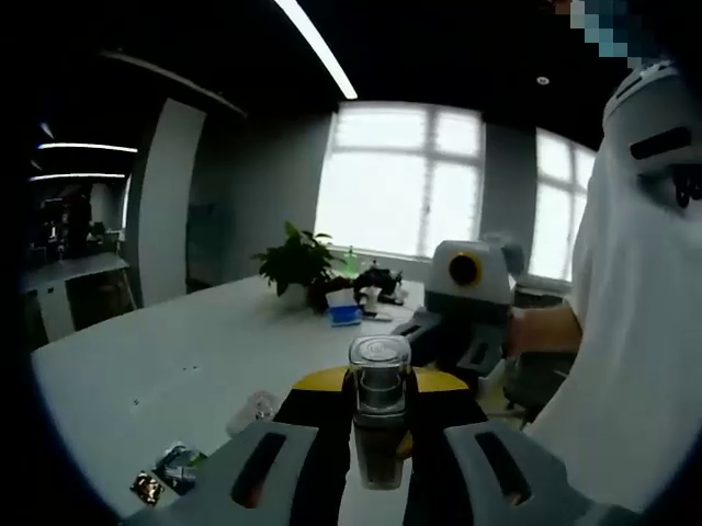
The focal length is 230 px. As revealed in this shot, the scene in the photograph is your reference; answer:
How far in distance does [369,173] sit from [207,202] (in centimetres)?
229.8

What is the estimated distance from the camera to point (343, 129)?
2292 mm

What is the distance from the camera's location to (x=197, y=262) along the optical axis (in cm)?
266.6

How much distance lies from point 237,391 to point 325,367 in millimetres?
265

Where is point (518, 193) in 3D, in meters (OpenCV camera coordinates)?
(1.463, -0.772, 1.923)

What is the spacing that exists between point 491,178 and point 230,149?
3285 millimetres

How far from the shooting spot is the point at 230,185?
2.492 meters

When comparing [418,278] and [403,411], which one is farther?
[418,278]

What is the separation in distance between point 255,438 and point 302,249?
3.301 ft

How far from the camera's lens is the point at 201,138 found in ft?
8.132

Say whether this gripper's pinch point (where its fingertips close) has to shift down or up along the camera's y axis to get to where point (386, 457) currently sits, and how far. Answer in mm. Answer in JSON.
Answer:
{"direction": "down", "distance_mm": 54}

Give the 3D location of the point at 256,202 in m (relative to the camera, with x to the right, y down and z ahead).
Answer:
(-1.428, -0.823, 2.482)

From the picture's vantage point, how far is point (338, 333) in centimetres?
85.1

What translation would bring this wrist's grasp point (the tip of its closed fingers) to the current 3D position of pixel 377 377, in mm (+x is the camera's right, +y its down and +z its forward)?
(5, 0, -23)

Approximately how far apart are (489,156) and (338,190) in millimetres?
1651

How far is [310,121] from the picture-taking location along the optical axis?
90.99 inches

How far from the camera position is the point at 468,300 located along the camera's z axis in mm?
175

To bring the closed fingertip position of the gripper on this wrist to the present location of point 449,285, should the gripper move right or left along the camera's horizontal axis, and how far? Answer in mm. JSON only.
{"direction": "right", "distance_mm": 65}

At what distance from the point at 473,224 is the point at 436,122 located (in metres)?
1.187

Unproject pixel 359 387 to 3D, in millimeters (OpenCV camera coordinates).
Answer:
(-7, 57, 103)

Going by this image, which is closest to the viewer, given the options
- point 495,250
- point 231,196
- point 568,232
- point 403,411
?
point 403,411

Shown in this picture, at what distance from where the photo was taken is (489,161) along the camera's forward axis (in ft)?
6.418

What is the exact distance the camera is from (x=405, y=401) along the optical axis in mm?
100

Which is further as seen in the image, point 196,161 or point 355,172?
point 196,161

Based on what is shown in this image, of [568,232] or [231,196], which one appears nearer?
[568,232]

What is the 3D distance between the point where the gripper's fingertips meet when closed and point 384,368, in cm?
2.4

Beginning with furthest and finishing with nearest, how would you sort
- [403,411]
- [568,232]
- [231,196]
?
[231,196], [568,232], [403,411]
